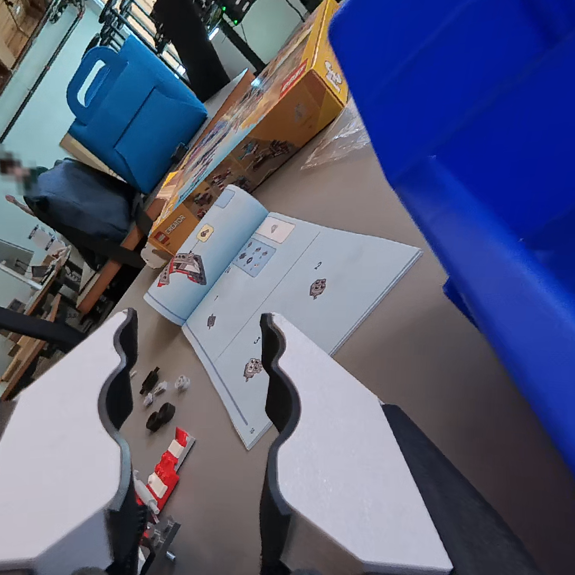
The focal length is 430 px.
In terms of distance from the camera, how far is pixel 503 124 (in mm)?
160

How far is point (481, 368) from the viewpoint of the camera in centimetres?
15.8

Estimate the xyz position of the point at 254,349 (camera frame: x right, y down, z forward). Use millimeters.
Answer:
(-23, 40, 266)

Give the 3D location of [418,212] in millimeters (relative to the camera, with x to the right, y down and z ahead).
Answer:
(38, -21, 149)

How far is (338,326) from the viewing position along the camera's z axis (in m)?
0.224

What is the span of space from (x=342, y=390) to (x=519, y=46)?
115mm

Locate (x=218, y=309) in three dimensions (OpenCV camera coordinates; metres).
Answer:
(-0.058, 0.019, 0.341)

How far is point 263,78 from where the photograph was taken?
1.747ft

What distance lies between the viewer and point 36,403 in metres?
0.080

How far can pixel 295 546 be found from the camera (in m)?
0.066

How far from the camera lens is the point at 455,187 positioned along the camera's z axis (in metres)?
0.143

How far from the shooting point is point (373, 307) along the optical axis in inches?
8.48

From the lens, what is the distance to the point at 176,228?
516mm
